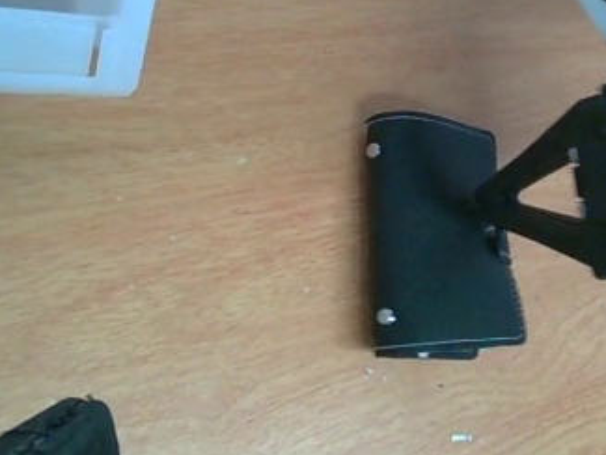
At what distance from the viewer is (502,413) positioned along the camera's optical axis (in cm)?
35.5

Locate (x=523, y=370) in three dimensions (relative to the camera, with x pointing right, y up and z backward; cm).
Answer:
(11.2, -7.3, -36.5)

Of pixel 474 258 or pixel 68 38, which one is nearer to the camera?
pixel 68 38

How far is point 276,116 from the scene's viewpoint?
0.317 m

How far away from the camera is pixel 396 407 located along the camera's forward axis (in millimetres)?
327

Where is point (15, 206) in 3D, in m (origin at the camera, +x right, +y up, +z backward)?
(-0.098, 0.008, -0.266)

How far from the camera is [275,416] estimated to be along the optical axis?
0.986ft

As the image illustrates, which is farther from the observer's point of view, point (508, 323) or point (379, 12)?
point (379, 12)

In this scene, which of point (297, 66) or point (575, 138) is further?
point (297, 66)

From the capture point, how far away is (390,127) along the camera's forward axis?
326 millimetres

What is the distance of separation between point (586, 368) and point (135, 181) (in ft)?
0.844

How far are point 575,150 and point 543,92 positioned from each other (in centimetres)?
15.9

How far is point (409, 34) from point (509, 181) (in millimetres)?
102

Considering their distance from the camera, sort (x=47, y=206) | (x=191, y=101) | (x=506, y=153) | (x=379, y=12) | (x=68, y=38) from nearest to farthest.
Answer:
(x=68, y=38) → (x=47, y=206) → (x=191, y=101) → (x=379, y=12) → (x=506, y=153)

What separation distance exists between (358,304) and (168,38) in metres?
0.138

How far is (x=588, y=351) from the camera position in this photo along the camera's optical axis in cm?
38.9

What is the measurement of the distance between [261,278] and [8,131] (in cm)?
10.9

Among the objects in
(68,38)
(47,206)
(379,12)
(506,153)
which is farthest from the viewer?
(506,153)

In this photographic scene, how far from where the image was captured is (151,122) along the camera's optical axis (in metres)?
0.292

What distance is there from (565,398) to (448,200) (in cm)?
13.5

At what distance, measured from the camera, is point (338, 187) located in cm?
32.7

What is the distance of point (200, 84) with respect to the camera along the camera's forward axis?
0.303 meters

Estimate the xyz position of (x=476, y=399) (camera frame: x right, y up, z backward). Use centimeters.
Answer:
(8.4, -8.3, -34.9)
